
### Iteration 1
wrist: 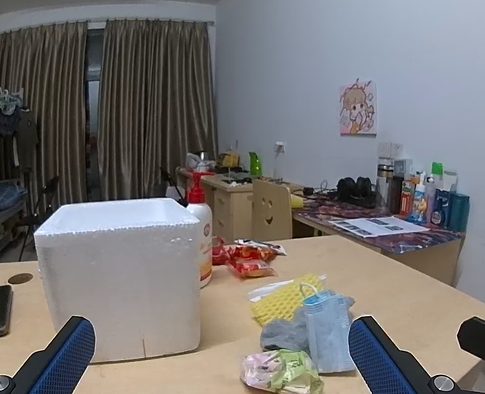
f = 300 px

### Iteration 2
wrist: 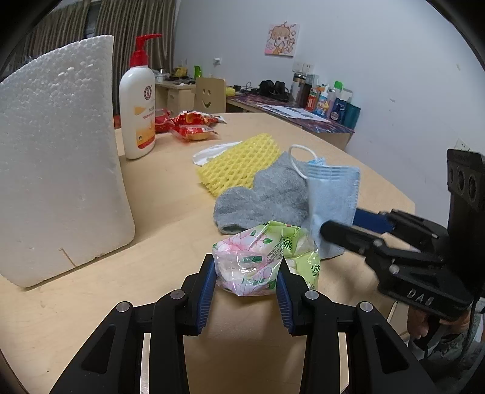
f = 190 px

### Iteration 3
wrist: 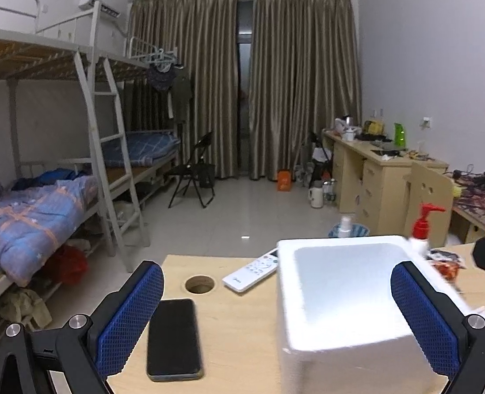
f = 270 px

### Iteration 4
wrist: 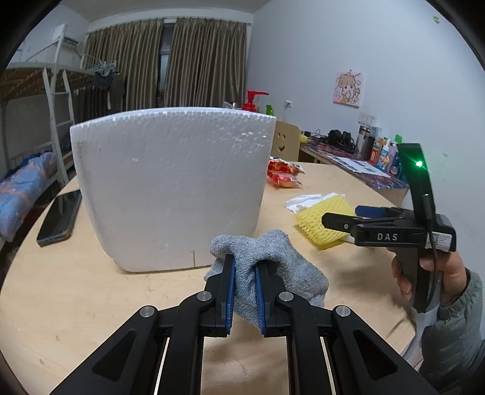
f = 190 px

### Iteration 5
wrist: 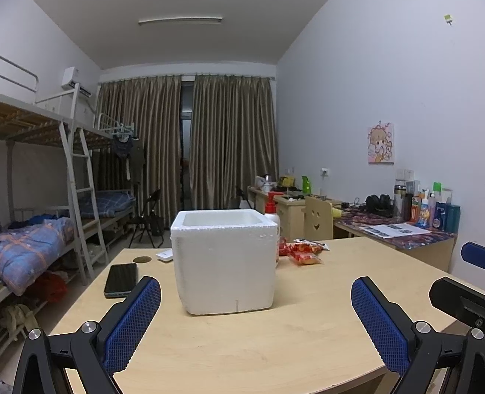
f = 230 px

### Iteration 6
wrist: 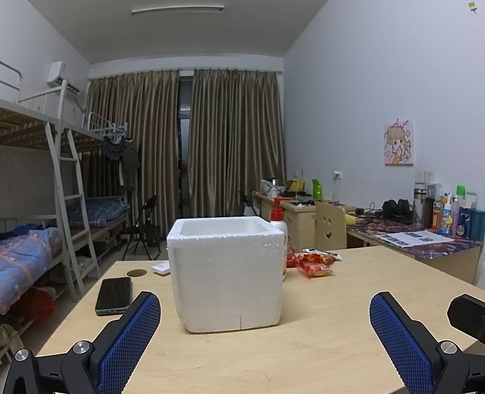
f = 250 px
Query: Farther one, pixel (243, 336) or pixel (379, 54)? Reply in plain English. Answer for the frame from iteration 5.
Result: Comparing pixel (379, 54) and pixel (243, 336), the more distant object is pixel (379, 54).
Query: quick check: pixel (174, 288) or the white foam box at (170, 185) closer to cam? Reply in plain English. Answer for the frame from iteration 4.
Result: Of the two, pixel (174, 288) and the white foam box at (170, 185), the one nearest the camera is the white foam box at (170, 185).
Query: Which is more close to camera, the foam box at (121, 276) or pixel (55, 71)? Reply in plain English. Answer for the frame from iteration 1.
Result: Between the foam box at (121, 276) and pixel (55, 71), the lens is nearest to the foam box at (121, 276).
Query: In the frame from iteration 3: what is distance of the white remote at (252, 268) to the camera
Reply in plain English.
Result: The z-distance from the camera to the white remote at (252, 268) is 0.51 meters.
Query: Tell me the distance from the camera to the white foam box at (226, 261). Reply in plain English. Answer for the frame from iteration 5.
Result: The distance between the camera and the white foam box at (226, 261) comes out to 0.35 meters.
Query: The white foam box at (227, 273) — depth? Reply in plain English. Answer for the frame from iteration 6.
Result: The distance between the camera and the white foam box at (227, 273) comes out to 0.35 meters.
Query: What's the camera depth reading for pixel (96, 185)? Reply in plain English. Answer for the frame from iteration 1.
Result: The camera is separated from pixel (96, 185) by 3.49 meters.
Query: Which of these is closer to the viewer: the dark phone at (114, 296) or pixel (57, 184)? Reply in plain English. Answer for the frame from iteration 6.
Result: The dark phone at (114, 296) and pixel (57, 184) differ in depth, and the closer of them is the dark phone at (114, 296).
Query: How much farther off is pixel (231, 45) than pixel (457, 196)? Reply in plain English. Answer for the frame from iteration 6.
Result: Behind pixel (457, 196), at a greater camera distance, sits pixel (231, 45), by 2.50 meters.
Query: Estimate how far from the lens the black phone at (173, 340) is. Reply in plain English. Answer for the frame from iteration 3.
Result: The black phone at (173, 340) sits 0.34 meters from the camera.
